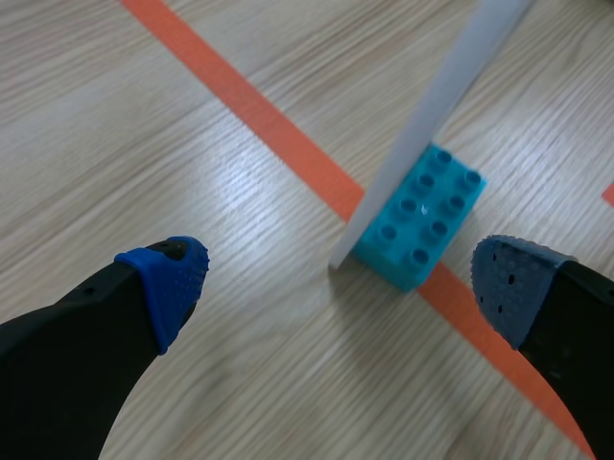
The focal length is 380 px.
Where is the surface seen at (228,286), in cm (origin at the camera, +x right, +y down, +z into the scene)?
(-3.7, 2.2, 16.9)

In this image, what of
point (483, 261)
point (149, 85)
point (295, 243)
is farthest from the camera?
point (149, 85)

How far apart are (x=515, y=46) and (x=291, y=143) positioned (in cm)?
16.4

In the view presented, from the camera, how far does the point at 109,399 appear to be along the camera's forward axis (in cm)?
8.0

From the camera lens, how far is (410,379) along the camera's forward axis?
0.16m

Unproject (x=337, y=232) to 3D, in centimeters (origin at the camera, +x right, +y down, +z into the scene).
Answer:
(1.3, -0.2, 18.3)

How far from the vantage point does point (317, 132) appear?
0.20 metres

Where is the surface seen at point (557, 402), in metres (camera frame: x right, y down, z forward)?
(0.108, 0.072, 0.162)

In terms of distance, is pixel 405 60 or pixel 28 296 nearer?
pixel 28 296

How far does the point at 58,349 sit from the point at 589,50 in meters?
0.32

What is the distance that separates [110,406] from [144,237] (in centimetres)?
10.6

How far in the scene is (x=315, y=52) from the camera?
0.732ft

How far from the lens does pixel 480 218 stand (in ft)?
0.63

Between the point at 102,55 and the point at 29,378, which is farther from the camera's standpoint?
the point at 102,55

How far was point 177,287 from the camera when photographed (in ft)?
0.33

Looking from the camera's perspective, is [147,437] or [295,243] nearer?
[147,437]

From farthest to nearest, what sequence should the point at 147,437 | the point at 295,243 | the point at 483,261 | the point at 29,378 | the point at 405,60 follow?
the point at 405,60 → the point at 295,243 → the point at 147,437 → the point at 483,261 → the point at 29,378

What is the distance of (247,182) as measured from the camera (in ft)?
0.62

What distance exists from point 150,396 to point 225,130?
0.13 m

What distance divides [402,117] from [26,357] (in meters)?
0.20

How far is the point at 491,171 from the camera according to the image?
0.20 meters

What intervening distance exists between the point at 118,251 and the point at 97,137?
0.212 ft

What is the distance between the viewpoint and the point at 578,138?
0.709ft
